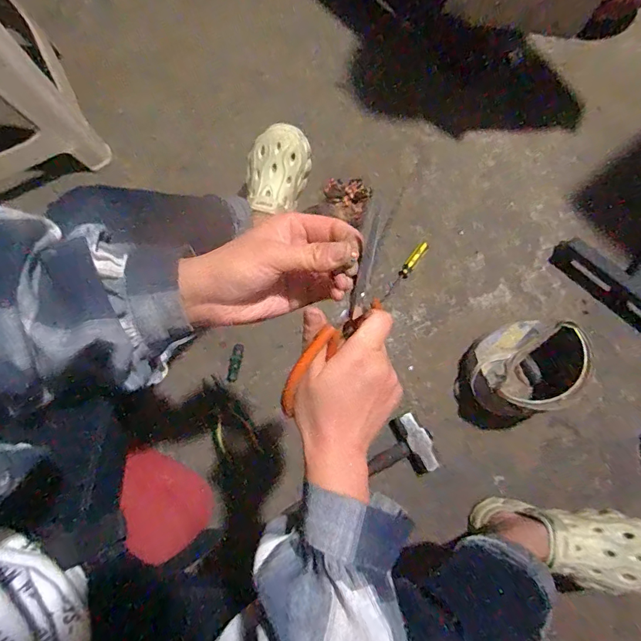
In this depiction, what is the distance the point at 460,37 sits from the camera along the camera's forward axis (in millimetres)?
823

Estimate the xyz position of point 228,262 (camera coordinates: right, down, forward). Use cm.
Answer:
(-6.6, -4.1, 29.7)

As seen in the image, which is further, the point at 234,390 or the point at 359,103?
the point at 359,103

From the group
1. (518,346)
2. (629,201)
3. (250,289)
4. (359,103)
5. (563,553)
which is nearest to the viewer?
(250,289)

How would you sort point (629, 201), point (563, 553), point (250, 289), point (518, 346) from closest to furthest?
point (250, 289) < point (563, 553) < point (518, 346) < point (629, 201)

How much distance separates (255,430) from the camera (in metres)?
0.78

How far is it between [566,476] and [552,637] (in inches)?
15.25

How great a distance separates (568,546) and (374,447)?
0.32m

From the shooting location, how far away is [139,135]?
0.91 meters

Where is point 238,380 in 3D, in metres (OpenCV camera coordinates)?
(-0.161, 0.117, 0.807)

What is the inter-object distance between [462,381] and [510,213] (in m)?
0.36

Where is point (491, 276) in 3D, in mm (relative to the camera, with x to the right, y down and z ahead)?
(338, -88, 822)

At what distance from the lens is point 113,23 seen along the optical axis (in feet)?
3.39

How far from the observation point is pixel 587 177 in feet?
2.78

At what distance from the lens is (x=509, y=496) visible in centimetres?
71.2

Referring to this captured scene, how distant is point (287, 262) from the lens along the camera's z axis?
295 mm

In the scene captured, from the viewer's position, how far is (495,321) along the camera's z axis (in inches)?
31.38

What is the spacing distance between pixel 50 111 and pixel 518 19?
2.944 ft

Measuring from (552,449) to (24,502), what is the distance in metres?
0.77

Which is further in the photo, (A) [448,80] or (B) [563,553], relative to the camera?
(A) [448,80]

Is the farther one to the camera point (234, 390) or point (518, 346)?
point (234, 390)

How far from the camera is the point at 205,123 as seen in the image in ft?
3.02

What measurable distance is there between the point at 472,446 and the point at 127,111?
1.01m
